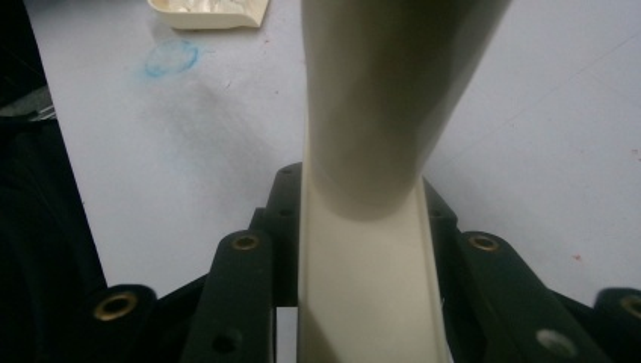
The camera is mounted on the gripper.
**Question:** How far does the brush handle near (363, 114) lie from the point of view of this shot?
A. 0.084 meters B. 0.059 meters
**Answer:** B. 0.059 meters

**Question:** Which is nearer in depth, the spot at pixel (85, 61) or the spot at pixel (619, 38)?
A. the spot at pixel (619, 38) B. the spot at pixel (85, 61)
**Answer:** A. the spot at pixel (619, 38)

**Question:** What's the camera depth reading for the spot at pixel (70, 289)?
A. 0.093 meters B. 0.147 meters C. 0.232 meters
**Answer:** C. 0.232 meters

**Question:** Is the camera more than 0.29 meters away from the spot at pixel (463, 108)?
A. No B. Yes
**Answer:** A. No

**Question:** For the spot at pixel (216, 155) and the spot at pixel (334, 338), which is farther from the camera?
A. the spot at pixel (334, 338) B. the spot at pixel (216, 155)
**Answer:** B. the spot at pixel (216, 155)

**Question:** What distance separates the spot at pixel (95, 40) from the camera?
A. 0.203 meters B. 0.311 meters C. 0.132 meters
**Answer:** B. 0.311 meters

